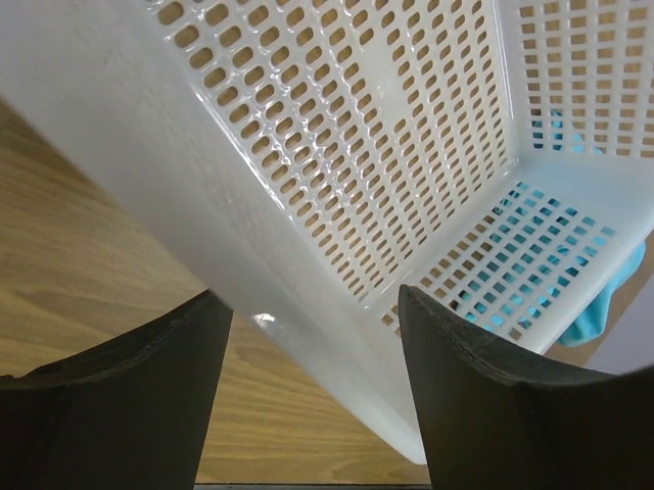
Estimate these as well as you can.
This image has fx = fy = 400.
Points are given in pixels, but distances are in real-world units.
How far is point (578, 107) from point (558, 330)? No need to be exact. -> 0.15 m
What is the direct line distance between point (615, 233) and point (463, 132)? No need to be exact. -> 0.13 m
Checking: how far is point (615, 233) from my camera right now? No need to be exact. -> It's 0.28 m away.
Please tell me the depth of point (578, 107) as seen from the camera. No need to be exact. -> Around 0.27 m.
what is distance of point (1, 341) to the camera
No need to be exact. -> 0.18 m, roughly.
